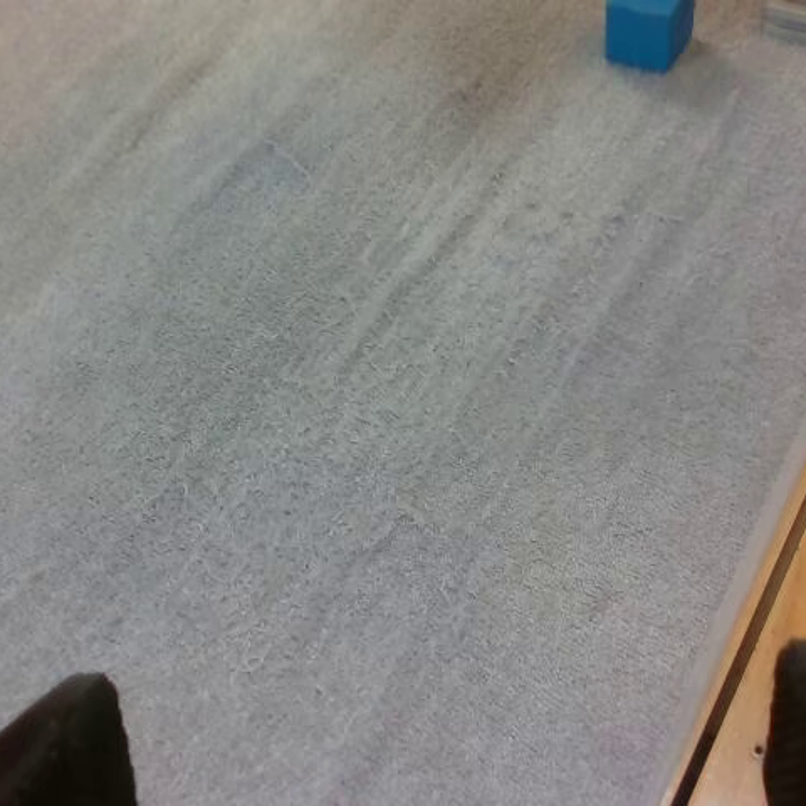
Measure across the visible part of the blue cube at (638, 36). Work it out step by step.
Physical size ≈ 4.9 cm
Edge pixels: (607, 36), (690, 36)
Size in the image = 690 − 607 = 83 px
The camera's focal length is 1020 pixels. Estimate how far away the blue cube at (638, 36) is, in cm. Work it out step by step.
Distance from the camera = focal length × physical size ÷ size in the image = 1020 × 4.9 ÷ 83 = 60.2 cm
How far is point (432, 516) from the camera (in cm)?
46.6
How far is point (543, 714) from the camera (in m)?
0.409
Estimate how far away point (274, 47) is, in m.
0.678
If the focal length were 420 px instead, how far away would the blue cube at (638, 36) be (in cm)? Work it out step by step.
Distance from the camera = focal length × physical size ÷ size in the image = 420 × 4.9 ÷ 83 = 24.8 cm
